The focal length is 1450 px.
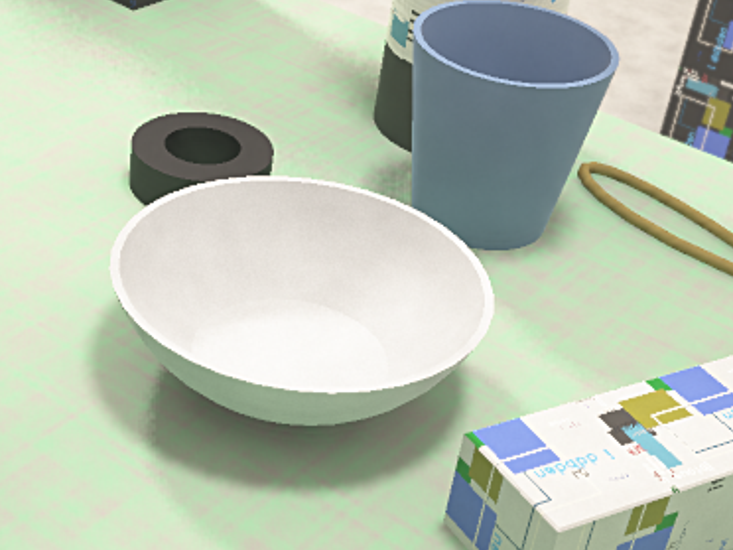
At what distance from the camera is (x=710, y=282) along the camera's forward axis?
0.596 m

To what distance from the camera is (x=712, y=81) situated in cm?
212.4

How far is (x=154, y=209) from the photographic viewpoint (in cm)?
50.9

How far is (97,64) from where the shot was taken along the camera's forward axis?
68.7 centimetres

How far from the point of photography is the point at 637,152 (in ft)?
2.242

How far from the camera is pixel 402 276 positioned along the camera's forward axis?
0.530 metres

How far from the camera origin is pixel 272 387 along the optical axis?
43.4cm

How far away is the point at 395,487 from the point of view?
463mm

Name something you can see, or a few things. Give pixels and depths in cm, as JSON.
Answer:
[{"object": "cup", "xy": [501, 129], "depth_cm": 55.3}, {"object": "box", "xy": [716, 456], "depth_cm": 44.1}]
